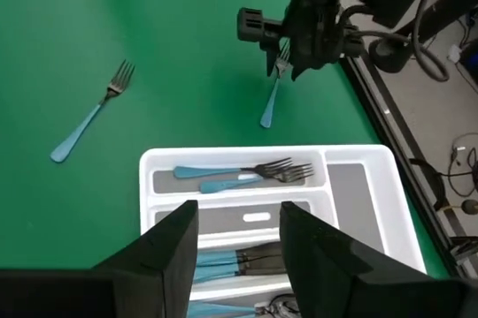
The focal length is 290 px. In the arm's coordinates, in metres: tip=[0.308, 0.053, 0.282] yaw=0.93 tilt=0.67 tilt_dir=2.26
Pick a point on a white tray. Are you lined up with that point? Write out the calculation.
White tray: pixel (361, 203)
Going straight down, the gripper lands at: (178, 236)
Gap right in the image: about 0.292 m
Gap up in the image: about 0.055 m
Image right, in the arm's axes = (cos(yaw), sin(yaw)) = (cos(0.93), sin(0.93)) = (0.598, 0.802)
Image up, in the arm's axes = (-sin(yaw), cos(yaw)) = (-0.802, 0.598)
Move = gap right * image right + gap up * image up = 0.292 * (0.598, 0.802) + 0.055 * (-0.802, 0.598) = (0.131, 0.267) m
Target = tip + move = (0.308, 0.053) + (0.131, 0.267) = (0.439, 0.320) m
Length of the move = sqrt(0.131^2 + 0.267^2) = 0.297 m
Lined up (within 0.02 m)? 0.297 >= 0.02, so no
